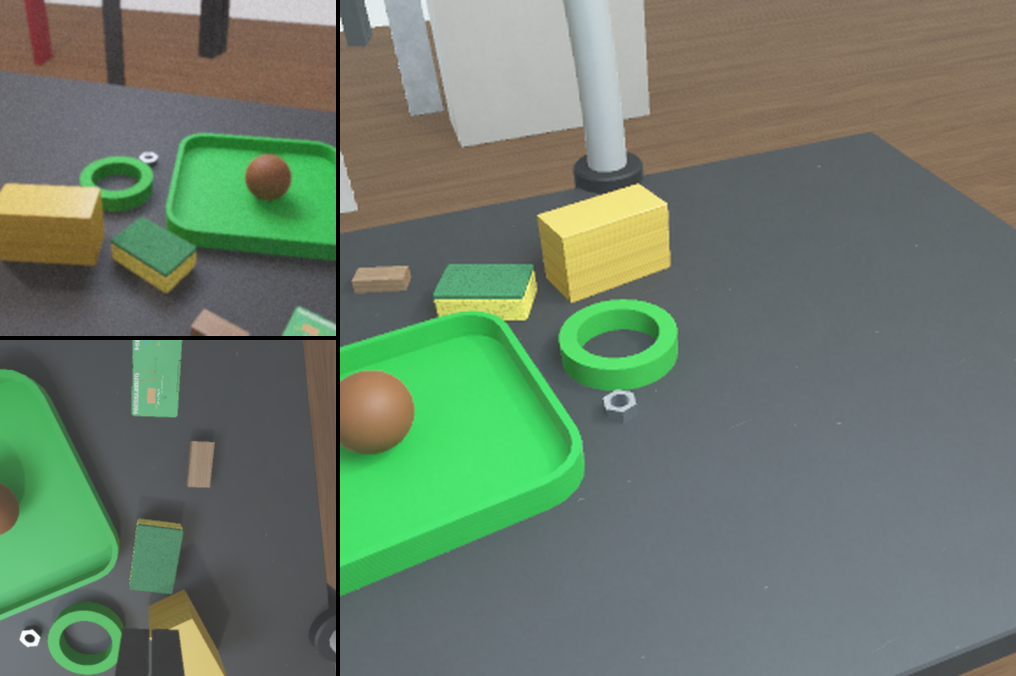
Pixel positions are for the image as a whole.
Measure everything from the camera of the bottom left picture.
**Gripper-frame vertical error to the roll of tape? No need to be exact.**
Down 22cm.

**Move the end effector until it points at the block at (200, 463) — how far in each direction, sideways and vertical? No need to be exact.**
Right 6cm, up 6cm.

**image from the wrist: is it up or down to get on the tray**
Up.

